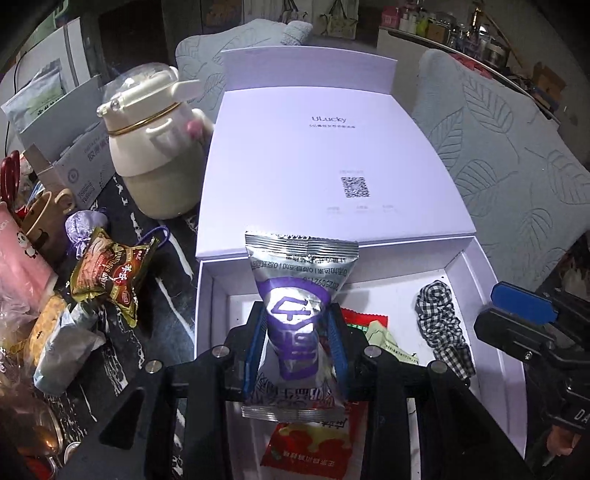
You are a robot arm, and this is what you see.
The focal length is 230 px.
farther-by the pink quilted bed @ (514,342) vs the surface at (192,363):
Not visible.
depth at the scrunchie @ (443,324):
14.3 centimeters.
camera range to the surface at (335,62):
20.4 centimeters.
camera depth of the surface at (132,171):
15.6 centimeters.
